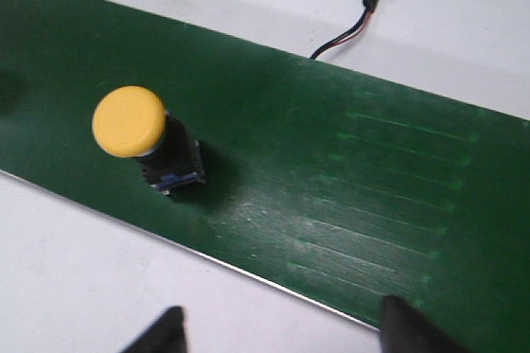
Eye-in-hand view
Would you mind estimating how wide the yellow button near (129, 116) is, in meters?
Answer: 0.036 m
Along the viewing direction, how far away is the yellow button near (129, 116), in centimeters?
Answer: 23.4 cm
